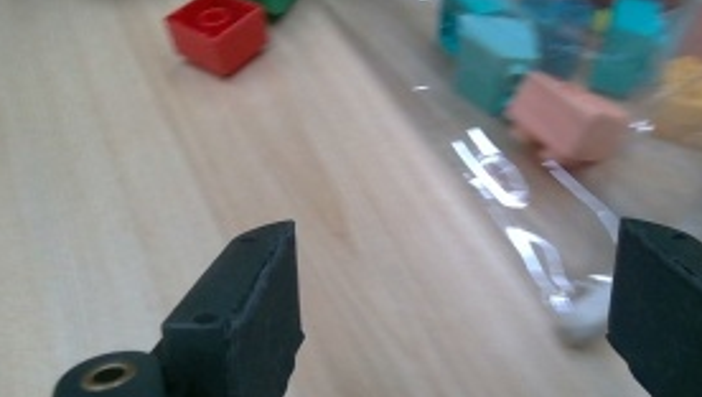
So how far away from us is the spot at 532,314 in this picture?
17.7 cm.
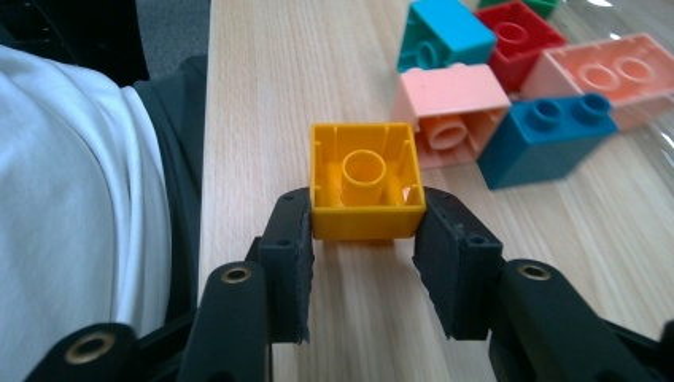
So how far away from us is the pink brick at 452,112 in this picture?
10.6 cm.
